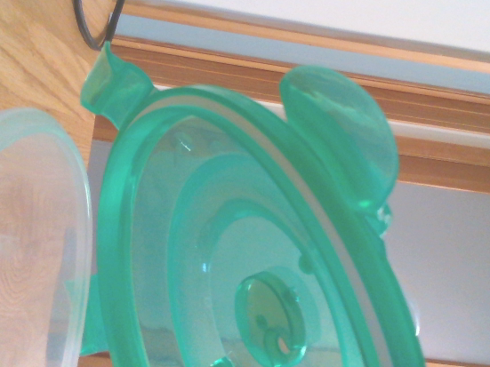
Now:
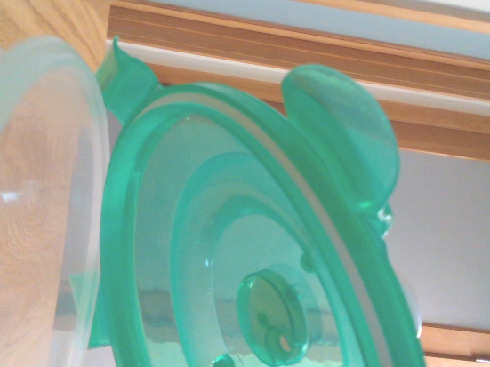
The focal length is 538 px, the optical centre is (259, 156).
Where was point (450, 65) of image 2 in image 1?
[446, 99]
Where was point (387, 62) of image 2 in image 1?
[383, 97]
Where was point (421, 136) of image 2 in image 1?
[419, 169]
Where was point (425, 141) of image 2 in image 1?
[423, 174]
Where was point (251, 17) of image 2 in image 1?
[248, 54]
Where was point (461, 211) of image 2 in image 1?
[461, 245]
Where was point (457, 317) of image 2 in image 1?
[460, 353]
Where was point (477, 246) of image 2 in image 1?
[479, 280]
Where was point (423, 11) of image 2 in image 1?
[416, 50]
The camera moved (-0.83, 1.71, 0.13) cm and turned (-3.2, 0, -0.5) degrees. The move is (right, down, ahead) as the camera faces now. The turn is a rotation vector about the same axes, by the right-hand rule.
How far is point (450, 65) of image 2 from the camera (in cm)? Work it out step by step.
In image 1: (446, 99)
Lens distortion: small
With the camera's turn undone = (446, 99) rotated by (3.2, 0, 0.5) degrees = (448, 70)
Parallax in y = 70 − 65 = 5 px, too small to triangulate
Estimated depth ≈ 192.8 cm
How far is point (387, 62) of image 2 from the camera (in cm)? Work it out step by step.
In image 1: (383, 97)
Lens distortion: small
With the camera's turn undone = (383, 97) rotated by (3.2, 0, 0.5) degrees = (385, 67)
Parallax in y = 67 − 62 = 5 px, too small to triangulate
Estimated depth ≈ 190.2 cm
